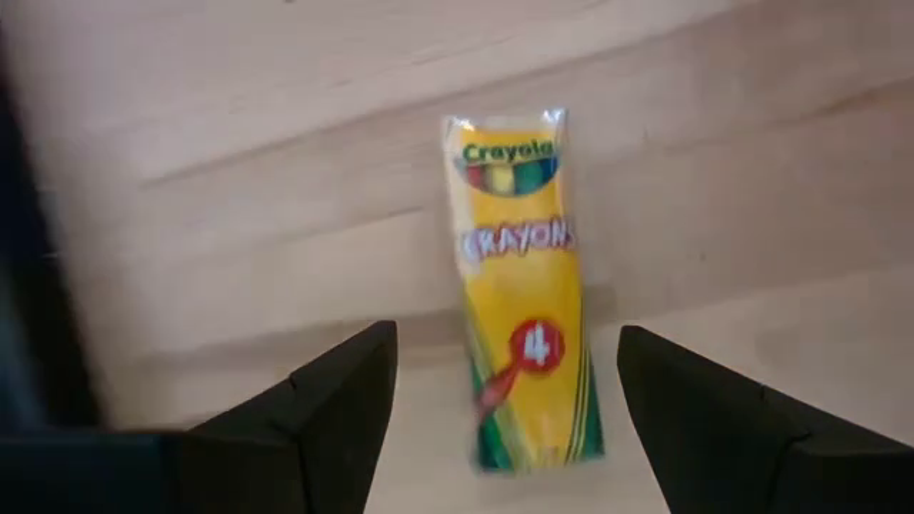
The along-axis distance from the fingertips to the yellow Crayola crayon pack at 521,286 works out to 0.7 in.
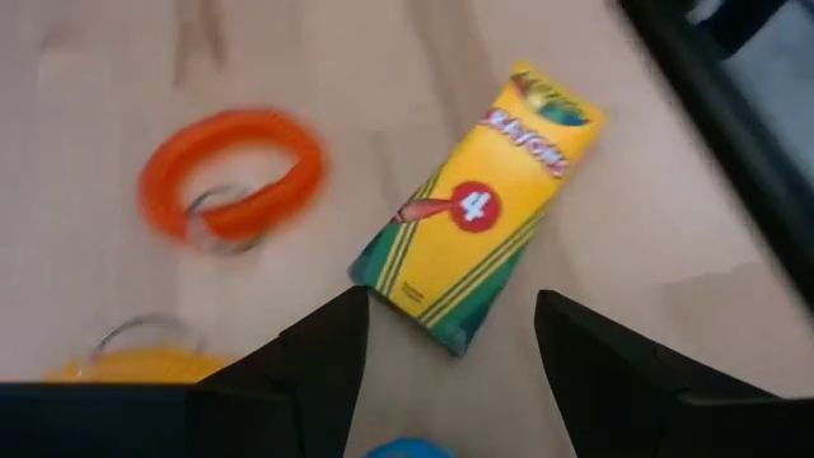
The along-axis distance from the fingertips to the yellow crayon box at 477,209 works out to 0.7 in.
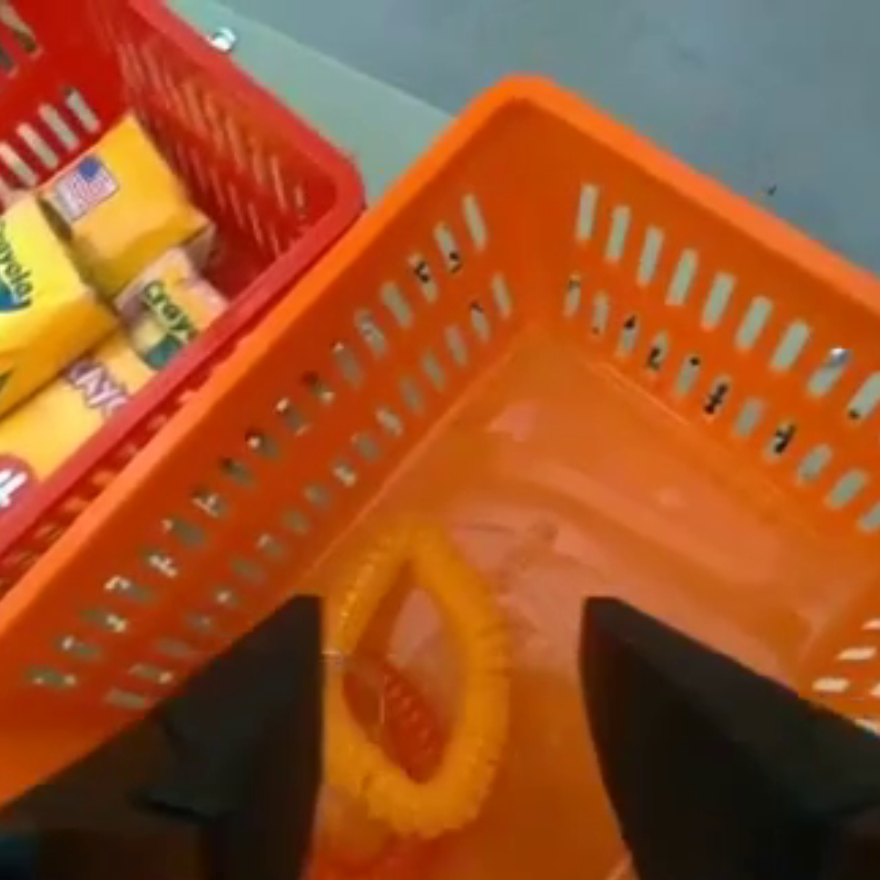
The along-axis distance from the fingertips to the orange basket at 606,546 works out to 2.7 in.
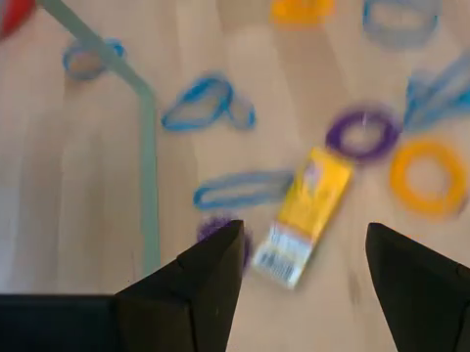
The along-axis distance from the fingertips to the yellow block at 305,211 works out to 4.3 in.
